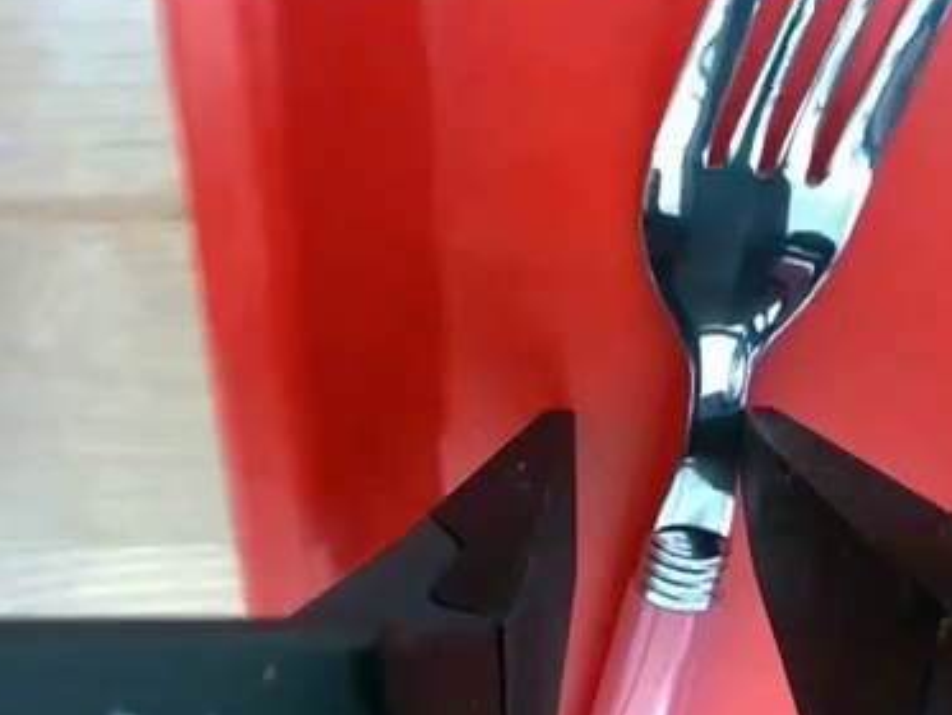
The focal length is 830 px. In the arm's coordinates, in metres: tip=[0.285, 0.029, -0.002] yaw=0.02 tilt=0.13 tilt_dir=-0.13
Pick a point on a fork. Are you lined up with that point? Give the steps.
Fork: at (736, 261)
Where the gripper would land: (645, 436)
Offset right in the picture ≈ 0.010 m
Offset up in the picture ≈ 0.026 m
Picture right, in the arm's axes = (cos(yaw), sin(yaw)) = (cos(0.02), sin(0.02)) = (1.000, 0.020)
Picture up, in the arm's axes = (-sin(yaw), cos(yaw)) = (-0.020, 1.000)
Move = offset right × picture right + offset up × picture up = 0.010 × (1.000, 0.020) + 0.026 × (-0.020, 1.000) = (0.009, 0.026) m
Goal = tip + move = (0.285, 0.029) + (0.009, 0.026) = (0.294, 0.055) m
Length of the move = √(0.009² + 0.026²) = 0.028 m
Lined up (within 0.02 m)? 0.028 ≥ 0.02, so no
